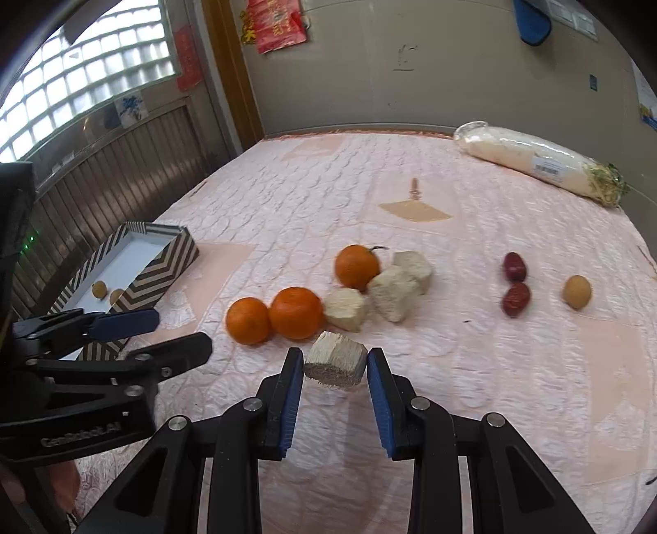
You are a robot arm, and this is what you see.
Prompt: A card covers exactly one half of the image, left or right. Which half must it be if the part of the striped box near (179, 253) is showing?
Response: Right

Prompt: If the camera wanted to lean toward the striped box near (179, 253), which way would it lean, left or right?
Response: Left

